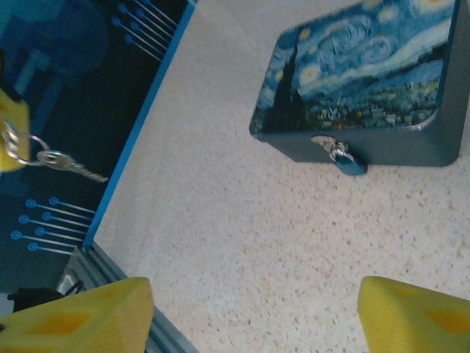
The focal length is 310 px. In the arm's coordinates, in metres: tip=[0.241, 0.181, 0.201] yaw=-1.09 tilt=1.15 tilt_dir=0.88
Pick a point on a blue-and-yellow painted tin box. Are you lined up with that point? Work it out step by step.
Blue-and-yellow painted tin box: at (366, 75)
Spot straight below the gripper: (428, 329)
Gap right in the image ≈ 0.024 m, ignoring height (the point only appears left of the landing spot because of the viewpoint)
Gap up in the image ≈ 0.171 m
Image right, in the arm's axes = (cos(yaw), sin(yaw)) = (cos(-1.09), sin(-1.09)) = (0.462, -0.887)
Image up, in the arm's axes = (-sin(yaw), cos(yaw)) = (0.887, 0.462)
Move = gap right * image right + gap up * image up = 0.024 * (0.462, -0.887) + 0.171 * (0.887, 0.462) = (0.163, 0.058) m
New position = tip + move = (0.241, 0.181) + (0.163, 0.058) = (0.404, 0.239) m
Length of the move = sqrt(0.163^2 + 0.058^2) = 0.173 m
Lined up (within 0.02 m)? 0.173 >= 0.02, so no
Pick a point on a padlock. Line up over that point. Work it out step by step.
Padlock: at (348, 161)
Spot straight below the gripper: (428, 329)
Gap right in the image ≈ -0.021 m
Gap up in the image ≈ 0.136 m
Image right, in the arm's axes = (cos(yaw), sin(yaw)) = (cos(-1.09), sin(-1.09)) = (0.462, -0.887)
Image up, in the arm's axes = (-sin(yaw), cos(yaw)) = (0.887, 0.462)
Move = gap right * image right + gap up * image up = -0.021 * (0.462, -0.887) + 0.136 * (0.887, 0.462) = (0.111, 0.081) m
New position = tip + move = (0.241, 0.181) + (0.111, 0.081) = (0.352, 0.262) m
Length of the move = sqrt(0.111^2 + 0.081^2) = 0.137 m
Lined up before the move (within 0.02 m)? 0.137 >= 0.02, so no
